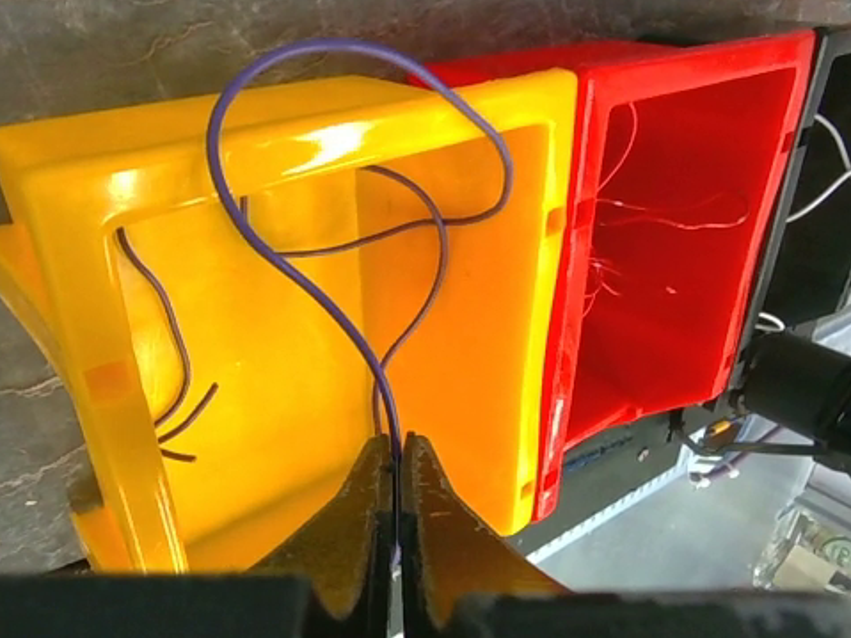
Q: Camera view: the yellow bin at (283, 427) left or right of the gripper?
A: From what I can see, left.
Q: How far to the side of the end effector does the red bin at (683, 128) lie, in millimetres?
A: For the red bin at (683, 128): 105 millimetres right.
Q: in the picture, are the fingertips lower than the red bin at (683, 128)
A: Yes.
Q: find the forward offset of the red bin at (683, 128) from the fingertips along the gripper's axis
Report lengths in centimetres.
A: That'd be 15.0 centimetres.
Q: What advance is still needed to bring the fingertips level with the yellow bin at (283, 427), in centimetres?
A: 6.0 centimetres.
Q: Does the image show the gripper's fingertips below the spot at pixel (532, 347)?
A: Yes.
